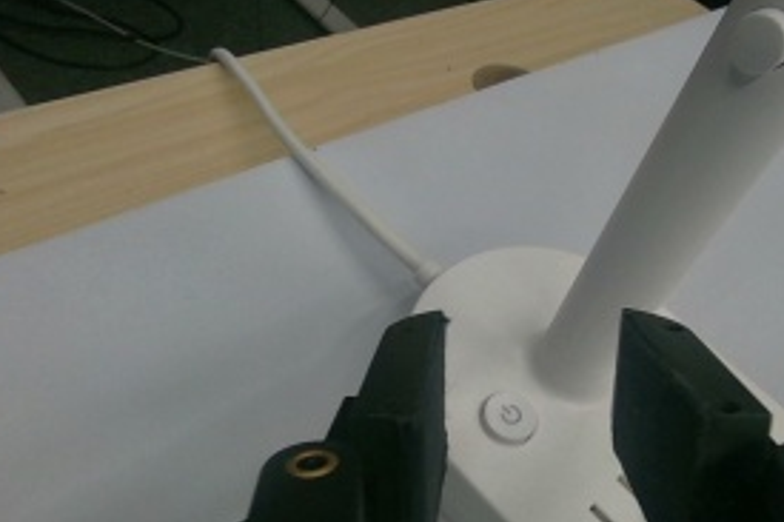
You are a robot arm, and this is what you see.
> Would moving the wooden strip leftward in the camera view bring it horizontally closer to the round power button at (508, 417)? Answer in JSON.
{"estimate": "no"}
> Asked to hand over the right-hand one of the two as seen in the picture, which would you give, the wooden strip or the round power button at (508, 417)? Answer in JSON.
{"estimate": "the round power button"}
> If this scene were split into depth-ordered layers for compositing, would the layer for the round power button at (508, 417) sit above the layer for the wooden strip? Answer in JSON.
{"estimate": "yes"}
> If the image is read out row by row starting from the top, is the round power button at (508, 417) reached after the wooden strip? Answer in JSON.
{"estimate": "yes"}
